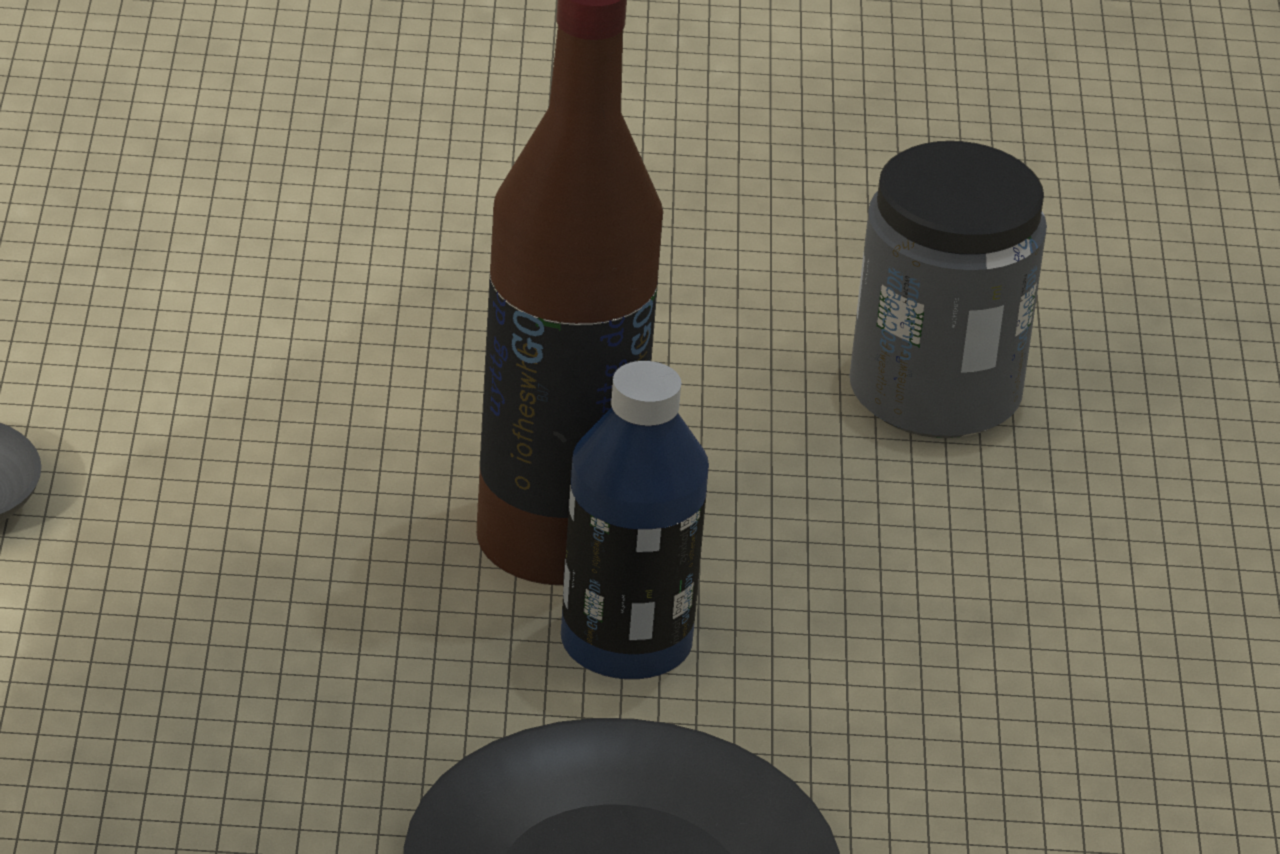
**Measure the jar near (948, 289) to the bottle near (635, 531), straight line. Measure in feet. Digits only.**
0.8

**Measure the spot at (1143, 62) to the spot at (1102, 604), straight line. Measure in feet. Digits only.**
1.6

**Measure the spot at (282, 97) to the spot at (970, 289), straight line. Measure in feet. Digits only.**
1.5

**Measure the spot at (590, 547) to the spot at (474, 246), straight line. Measure in feet. Digits only.**
1.1

**Guess how far the spot at (474, 246) is from the lens. Measure in feet. Digits only.**
7.4

**From the camera, how far is the jar near (948, 289)? Measure in feet. Digits only.**
6.9

